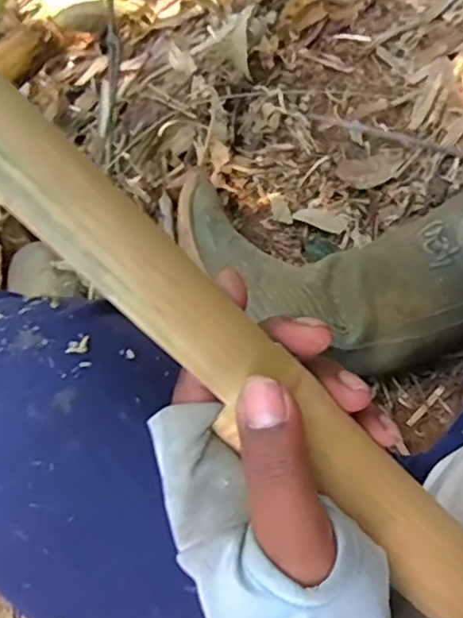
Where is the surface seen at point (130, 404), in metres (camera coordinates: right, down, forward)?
(-0.040, 0.039, 0.247)

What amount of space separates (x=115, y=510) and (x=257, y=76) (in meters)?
0.724

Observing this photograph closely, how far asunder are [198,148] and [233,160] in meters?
0.055

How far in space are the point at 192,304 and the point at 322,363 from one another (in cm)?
6.2

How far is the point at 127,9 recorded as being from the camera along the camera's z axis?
3.518 feet

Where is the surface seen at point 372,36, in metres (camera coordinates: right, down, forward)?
(0.194, -0.366, 0.867)

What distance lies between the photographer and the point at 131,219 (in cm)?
20.5

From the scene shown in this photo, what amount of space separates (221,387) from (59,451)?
71 mm

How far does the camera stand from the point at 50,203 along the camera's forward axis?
0.195 meters

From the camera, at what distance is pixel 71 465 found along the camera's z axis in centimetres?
23.2

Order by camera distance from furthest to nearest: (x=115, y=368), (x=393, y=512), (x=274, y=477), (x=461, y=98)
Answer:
(x=461, y=98) > (x=115, y=368) > (x=393, y=512) > (x=274, y=477)

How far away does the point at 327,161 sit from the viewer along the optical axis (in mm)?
758

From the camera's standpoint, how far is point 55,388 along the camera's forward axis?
9.39 inches

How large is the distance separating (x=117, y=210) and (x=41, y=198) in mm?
23

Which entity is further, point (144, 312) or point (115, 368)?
point (115, 368)

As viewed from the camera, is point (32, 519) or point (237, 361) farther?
point (32, 519)

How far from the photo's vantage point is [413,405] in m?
0.587

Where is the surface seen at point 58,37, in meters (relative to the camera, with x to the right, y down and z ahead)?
(-0.290, -0.452, 1.101)

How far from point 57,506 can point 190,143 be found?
2.027ft

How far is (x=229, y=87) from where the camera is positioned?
0.826 m

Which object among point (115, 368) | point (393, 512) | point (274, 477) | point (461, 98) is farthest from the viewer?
point (461, 98)

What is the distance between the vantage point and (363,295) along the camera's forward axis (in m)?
0.594
